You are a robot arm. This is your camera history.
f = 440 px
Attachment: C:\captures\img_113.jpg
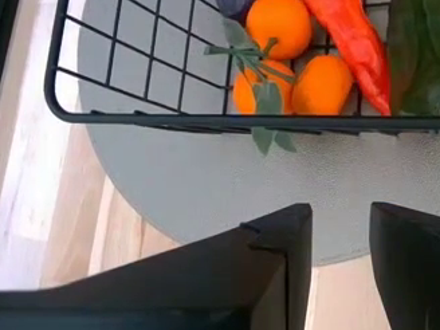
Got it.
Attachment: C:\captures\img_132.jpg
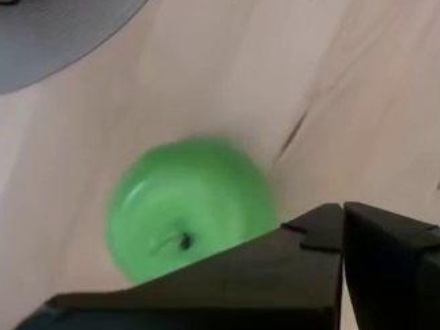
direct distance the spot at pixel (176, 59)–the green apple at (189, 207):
9.7 cm
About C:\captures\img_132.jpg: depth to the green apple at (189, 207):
20.0 cm
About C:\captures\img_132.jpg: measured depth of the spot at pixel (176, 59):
25.4 cm
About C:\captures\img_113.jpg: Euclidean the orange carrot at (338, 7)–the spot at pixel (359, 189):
11.8 cm
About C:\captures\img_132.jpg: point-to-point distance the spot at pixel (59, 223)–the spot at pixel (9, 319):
7.4 cm
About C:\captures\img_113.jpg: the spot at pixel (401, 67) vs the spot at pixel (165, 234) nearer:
the spot at pixel (401, 67)
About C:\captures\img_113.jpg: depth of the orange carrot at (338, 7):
26.2 cm
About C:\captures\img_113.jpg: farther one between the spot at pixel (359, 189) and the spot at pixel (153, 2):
the spot at pixel (153, 2)
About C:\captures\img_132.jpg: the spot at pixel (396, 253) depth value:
6.6 cm
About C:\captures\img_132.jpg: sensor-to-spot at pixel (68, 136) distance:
27.4 cm
